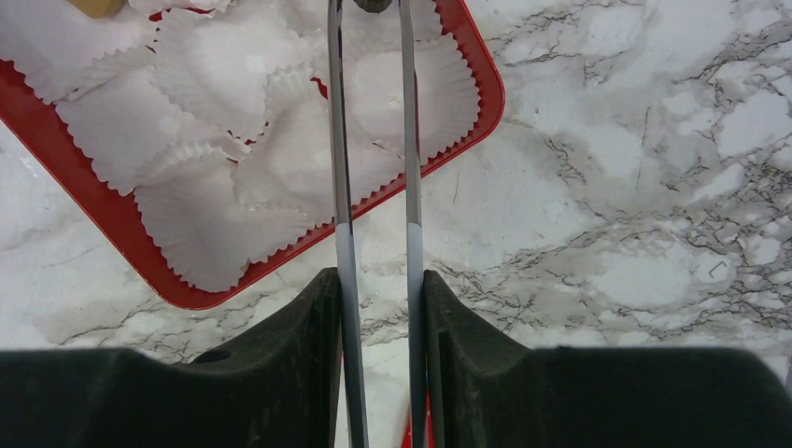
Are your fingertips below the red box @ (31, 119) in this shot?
Yes.
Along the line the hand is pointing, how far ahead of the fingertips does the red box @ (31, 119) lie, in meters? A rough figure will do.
About 0.06 meters, forward only.
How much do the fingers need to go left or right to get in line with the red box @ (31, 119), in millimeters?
Probably 149 millimeters left.
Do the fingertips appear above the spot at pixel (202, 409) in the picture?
Yes.
